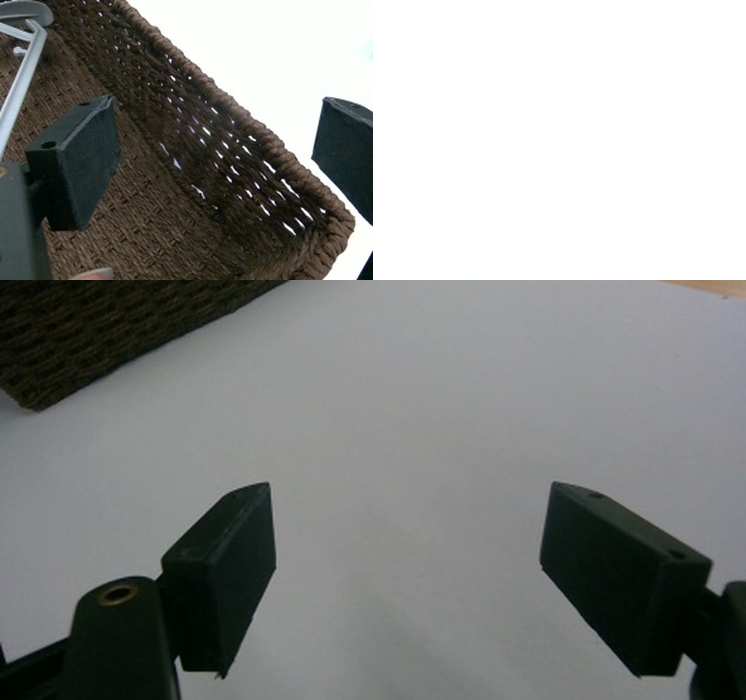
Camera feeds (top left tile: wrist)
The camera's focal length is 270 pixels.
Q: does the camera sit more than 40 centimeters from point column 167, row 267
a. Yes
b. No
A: b
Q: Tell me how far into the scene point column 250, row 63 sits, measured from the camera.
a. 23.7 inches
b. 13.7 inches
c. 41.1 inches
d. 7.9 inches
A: b
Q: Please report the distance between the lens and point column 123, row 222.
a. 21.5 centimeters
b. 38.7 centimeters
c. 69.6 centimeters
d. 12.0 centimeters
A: a
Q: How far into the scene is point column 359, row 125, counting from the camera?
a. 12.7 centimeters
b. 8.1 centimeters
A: b
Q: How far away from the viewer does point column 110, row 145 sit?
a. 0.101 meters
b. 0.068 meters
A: a
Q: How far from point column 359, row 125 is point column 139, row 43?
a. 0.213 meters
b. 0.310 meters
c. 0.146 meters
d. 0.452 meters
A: c
